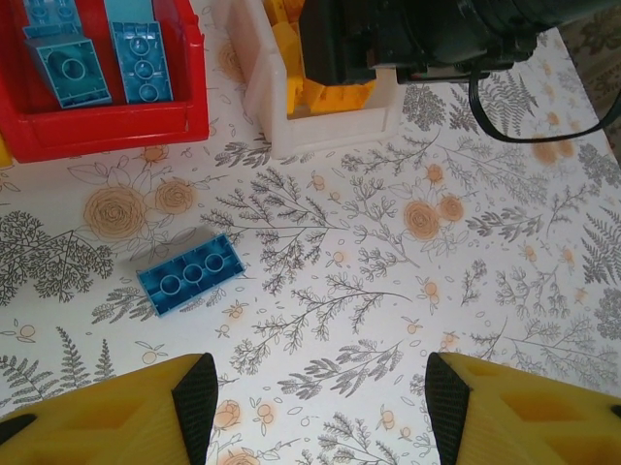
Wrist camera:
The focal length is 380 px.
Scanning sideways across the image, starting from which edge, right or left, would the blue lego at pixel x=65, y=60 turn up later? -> Right.
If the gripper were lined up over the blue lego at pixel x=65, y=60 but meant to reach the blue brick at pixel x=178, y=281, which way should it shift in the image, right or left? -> Right.
